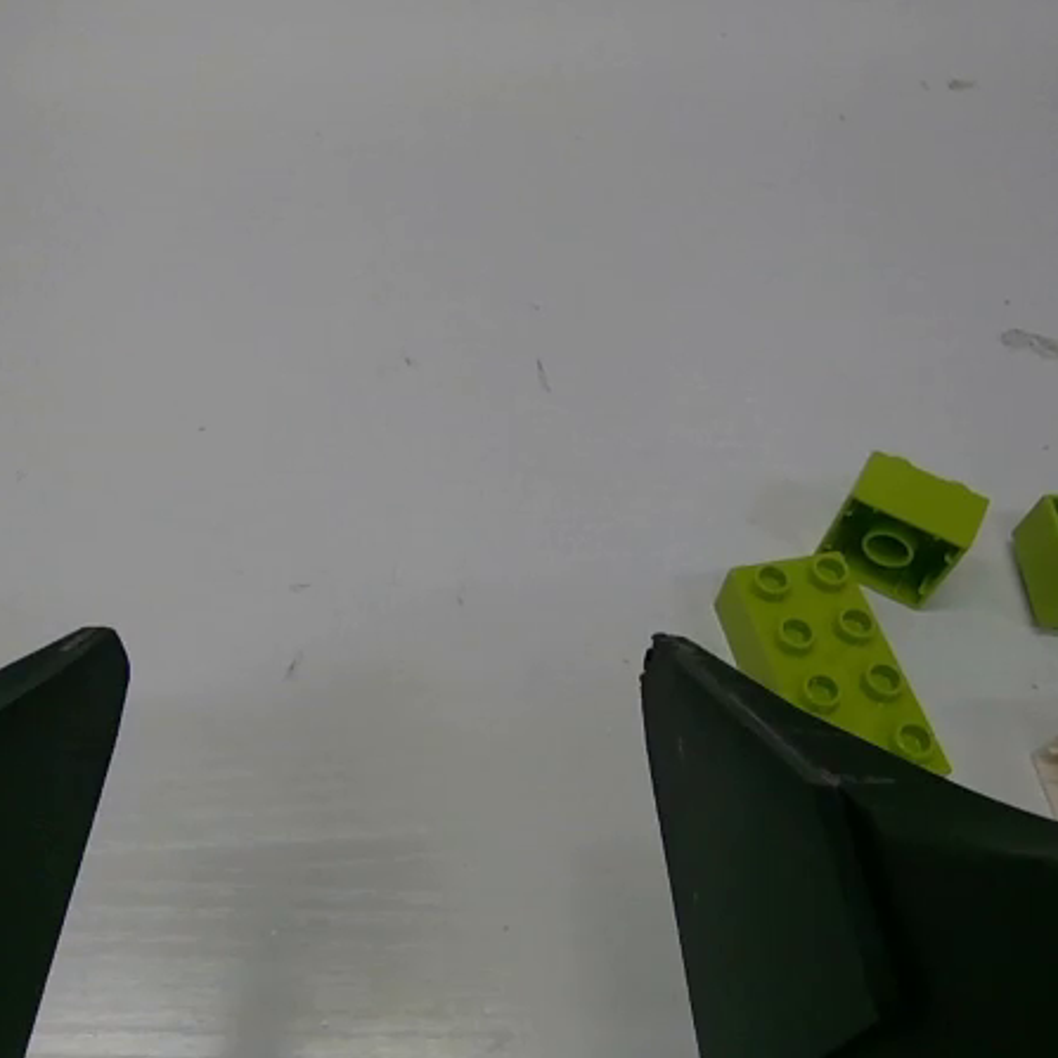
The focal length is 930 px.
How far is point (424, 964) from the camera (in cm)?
20.9
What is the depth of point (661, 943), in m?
0.210
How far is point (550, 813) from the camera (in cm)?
22.8
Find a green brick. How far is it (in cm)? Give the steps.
Pixel: (907, 521)
Edge pixels: (848, 498), (957, 559)
Size in the image = sqrt((957 - 848)^2 + (559 - 498)^2) = 125 px
Physical size ≈ 3.2 cm
Distance from the camera = focal length * physical size / size in the image = 930 * 3.2 / 125 = 23.8 cm
